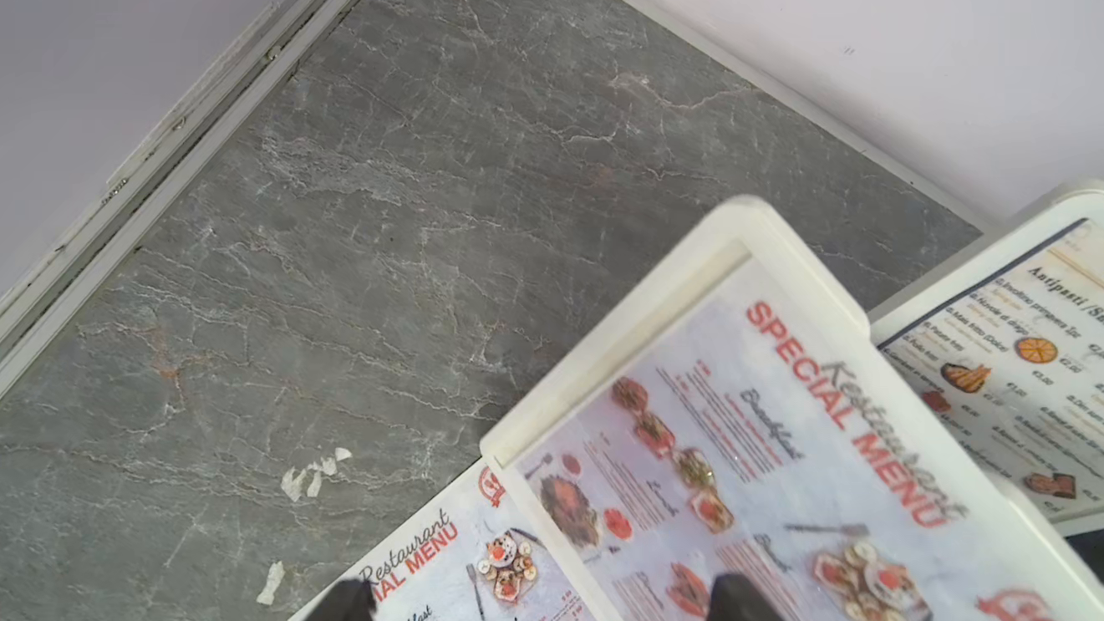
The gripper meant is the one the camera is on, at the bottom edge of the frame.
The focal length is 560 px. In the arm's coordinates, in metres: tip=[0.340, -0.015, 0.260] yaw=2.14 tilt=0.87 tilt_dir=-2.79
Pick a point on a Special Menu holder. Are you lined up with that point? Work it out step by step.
Special Menu holder: at (726, 437)
Going straight down, the gripper lands at: (421, 556)
Offset right in the picture ~ 0.101 m
Offset up in the picture ~ 0.043 m
Picture right, in the arm's axes = (cos(yaw), sin(yaw)) = (cos(2.14), sin(2.14)) = (-0.539, 0.842)
Picture up, in the arm's axes = (-sin(yaw), cos(yaw)) = (-0.842, -0.539)
Move = offset right * picture right + offset up * picture up = 0.101 * (-0.539, 0.842) + 0.043 * (-0.842, -0.539) = (-0.091, 0.062) m
New position = tip + move = (0.340, -0.015) + (-0.091, 0.062) = (0.249, 0.047) m
Length of the move = sqrt((-0.091)**2 + 0.062**2) = 0.110 m
Lined up (within 0.02 m)? 0.110 >= 0.02, so no
